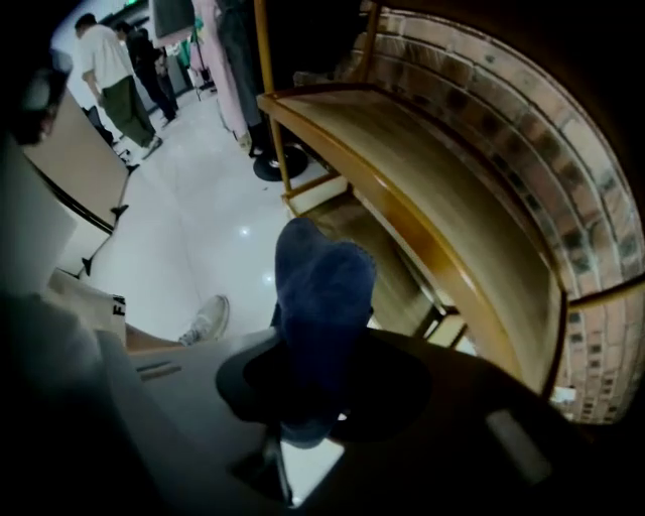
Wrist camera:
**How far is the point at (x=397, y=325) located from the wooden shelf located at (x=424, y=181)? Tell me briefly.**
46.7 cm

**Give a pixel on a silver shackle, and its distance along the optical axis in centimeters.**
I don't see any silver shackle in this image.

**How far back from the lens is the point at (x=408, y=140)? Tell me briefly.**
About 19.0 cm from the camera.

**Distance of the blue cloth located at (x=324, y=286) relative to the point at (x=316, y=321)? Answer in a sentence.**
I'd say 2.1 cm.

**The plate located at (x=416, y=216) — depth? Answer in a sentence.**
This photo doesn't show any plate.

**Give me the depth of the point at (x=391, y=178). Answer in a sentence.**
I'd estimate 13.6 cm.

